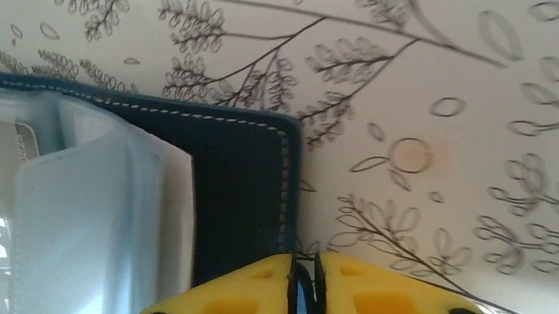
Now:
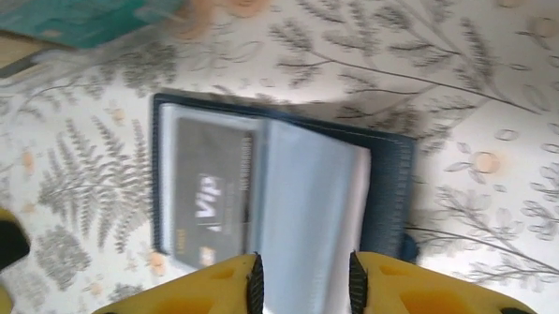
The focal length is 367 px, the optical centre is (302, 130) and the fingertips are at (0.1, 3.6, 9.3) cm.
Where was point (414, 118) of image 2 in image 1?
[291, 83]
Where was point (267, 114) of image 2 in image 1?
[59, 88]
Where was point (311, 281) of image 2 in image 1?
out of view
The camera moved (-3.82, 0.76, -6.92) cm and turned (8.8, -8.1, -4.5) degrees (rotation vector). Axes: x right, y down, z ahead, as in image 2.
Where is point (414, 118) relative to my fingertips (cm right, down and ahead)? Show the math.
Same point in image 1: (291, 83)
Lens distortion: small
Without the rotation = (291, 83) rotated by (-8.8, 8.1, 4.5) degrees = (344, 141)
Parallax in x = 344 - 414 = -70 px
Pixels from centre = 344 - 302 = 42 px
Depth = (focal length * move right - pixels from centre * move ahead) / parallax = (367 * (-3.82) - 42 * (-6.92)) / (-70) = (-1401.94 - (-290.64)) / (-70) = -1111.3 / (-70) = 15.9 cm
Right of the camera = (x - centre x) * depth / focal length = (414 - 302) * 15.9 / 367 = 4.9 cm
Down from the camera = (y - centre y) * depth / focal length = (118 - 130) * 15.9 / 367 = -0.5 cm
From the fingertips = (right, down, depth) - fingertips = (4.9, -0.5, 15.9) - (0.1, 3.6, 9.3) = (4.8, -4.1, 6.6) cm
Between the fingers? no
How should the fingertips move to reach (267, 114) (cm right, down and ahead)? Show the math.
Same point in image 1: (59, 88)
Lens distortion: small
Without the rotation = (59, 88) rotated by (-8.8, 8.1, 4.5) degrees = (131, 130)
Parallax in x = 131 - 267 = -136 px
Pixels from centre = 131 - 302 = -171 px
Depth = (focal length * move right - pixels from centre * move ahead) / parallax = (367 * (-3.82) - (-171) * (-6.92)) / (-136) = (-1401.94 - 1183.32) / (-136) = -2585.26 / (-136) = 19.0 cm
Right of the camera = (x - centre x) * depth / focal length = (267 - 302) * 19.0 / 367 = -1.8 cm
Down from the camera = (y - centre y) * depth / focal length = (114 - 130) * 19.0 / 367 = -0.8 cm
From the fingertips = (right, down, depth) - fingertips = (-1.8, -0.8, 19.0) - (0.1, 3.6, 9.3) = (-1.9, -4.4, 9.7) cm
Between the fingers? no
